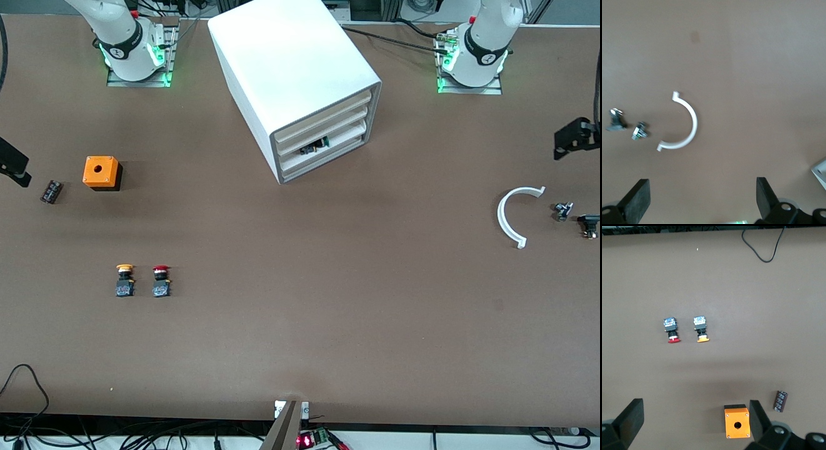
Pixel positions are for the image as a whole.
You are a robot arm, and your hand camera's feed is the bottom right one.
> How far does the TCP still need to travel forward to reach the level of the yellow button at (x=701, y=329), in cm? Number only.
41
